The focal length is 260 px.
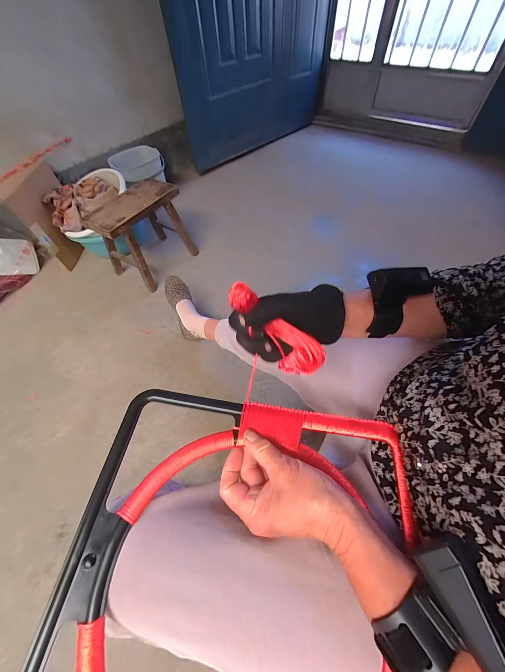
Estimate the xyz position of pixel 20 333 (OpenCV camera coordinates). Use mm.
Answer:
(-946, -11, 1042)

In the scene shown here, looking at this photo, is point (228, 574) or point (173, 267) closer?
point (228, 574)

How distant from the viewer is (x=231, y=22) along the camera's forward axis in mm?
1412

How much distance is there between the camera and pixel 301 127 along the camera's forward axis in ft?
5.666

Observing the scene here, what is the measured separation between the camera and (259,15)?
131.2cm

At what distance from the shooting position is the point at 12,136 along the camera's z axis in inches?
43.21

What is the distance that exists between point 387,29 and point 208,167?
1322 millimetres

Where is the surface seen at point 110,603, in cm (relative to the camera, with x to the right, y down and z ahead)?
(-12.1, 22.7, 21.9)

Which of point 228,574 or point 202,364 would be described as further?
point 202,364

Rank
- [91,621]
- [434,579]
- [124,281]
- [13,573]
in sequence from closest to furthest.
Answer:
[434,579]
[91,621]
[13,573]
[124,281]

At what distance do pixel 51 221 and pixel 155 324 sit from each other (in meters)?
0.665

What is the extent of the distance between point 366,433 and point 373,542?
114 mm

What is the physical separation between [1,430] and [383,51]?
8.906ft

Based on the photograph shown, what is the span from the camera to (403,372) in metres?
0.350

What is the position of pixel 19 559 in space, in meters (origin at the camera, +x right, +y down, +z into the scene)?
(-0.596, 0.571, 0.656)

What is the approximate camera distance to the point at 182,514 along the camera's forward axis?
26.2 centimetres

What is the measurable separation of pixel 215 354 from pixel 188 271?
475 mm

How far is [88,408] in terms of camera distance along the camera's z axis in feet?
2.811

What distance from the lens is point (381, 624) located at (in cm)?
19.1

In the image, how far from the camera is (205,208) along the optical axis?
1.478 m

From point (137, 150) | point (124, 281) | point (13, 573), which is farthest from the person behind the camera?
point (137, 150)

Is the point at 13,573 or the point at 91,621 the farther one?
the point at 13,573

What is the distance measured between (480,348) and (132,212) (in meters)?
1.057
